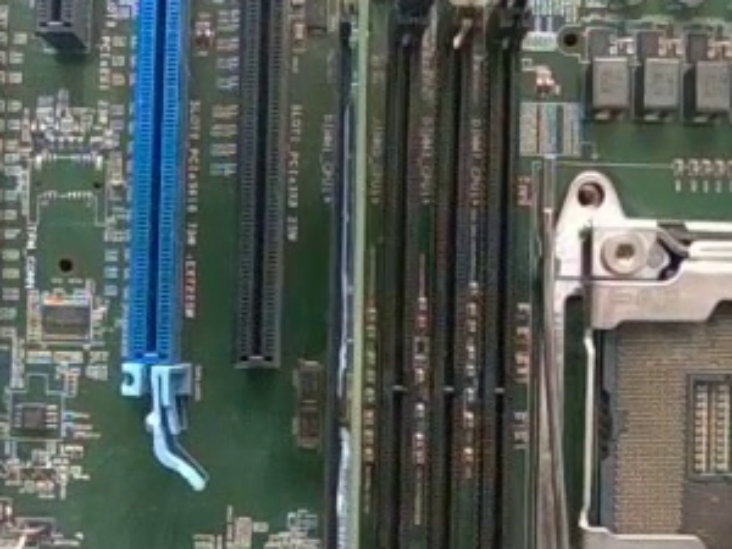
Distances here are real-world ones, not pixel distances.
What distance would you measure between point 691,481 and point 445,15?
0.107 metres

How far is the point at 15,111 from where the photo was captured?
199 millimetres

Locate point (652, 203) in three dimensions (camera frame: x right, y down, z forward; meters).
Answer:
(0.059, -0.014, 0.202)

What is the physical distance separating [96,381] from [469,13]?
10.4cm

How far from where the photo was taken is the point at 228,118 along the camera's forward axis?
0.656ft

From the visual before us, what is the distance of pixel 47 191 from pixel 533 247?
10.0 cm

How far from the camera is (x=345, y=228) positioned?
0.609 ft

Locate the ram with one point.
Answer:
[342, 306]

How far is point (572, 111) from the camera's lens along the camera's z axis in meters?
0.203

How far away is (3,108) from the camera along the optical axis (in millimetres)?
199

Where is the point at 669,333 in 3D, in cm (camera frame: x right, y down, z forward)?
(6.2, 1.2, 19.7)

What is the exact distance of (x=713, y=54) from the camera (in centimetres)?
20.5

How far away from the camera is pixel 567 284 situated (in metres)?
0.197

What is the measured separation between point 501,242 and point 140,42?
0.271 ft

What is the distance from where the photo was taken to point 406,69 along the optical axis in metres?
0.199
